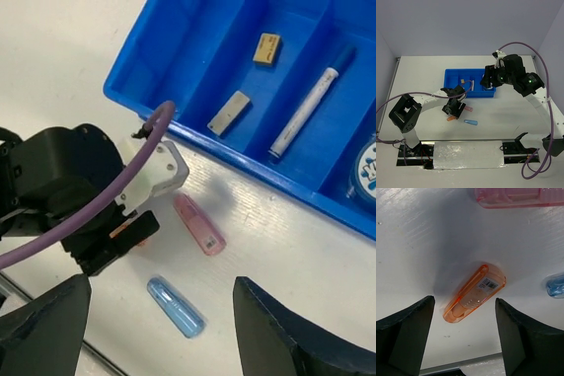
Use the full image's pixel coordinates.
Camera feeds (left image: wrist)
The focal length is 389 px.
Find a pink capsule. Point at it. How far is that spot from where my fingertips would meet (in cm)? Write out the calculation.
Where the fingertips would meet: pixel (159, 283), depth: about 14.9 cm
Pink capsule: pixel (200, 225), depth: about 45.4 cm
Ahead = object depth - fingertip depth = 45.4 - 14.9 = 30.5 cm
Right of the fingertips: about 3.6 cm
Down from the fingertips: about -2.9 cm
Total distance = sqrt(ahead^2 + right^2 + down^2) = sqrt(30.5^2 + 3.6^2 + (-2.9)^2) = 30.8 cm
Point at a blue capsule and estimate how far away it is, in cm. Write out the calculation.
Location: (176, 307)
Opposite edges: (151, 277), (200, 334)
Apparent size = sqrt((200 - 151)^2 + (334 - 277)^2) = 75 px
Actual size: about 8.9 cm
Depth = focal length * actual size / apparent size = 389 * 8.9 / 75 = 46.2 cm
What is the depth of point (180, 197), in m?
0.472
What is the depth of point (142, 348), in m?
0.484
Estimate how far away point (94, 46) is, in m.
0.536
